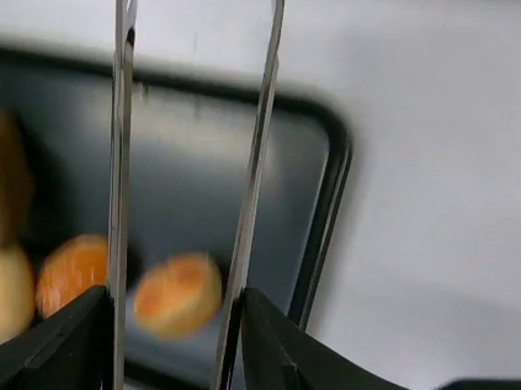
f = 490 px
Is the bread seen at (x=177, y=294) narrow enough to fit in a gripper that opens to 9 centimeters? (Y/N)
Y
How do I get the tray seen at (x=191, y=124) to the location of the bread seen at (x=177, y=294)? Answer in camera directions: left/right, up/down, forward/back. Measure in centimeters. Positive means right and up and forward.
(-0.9, -12.1, -4.4)
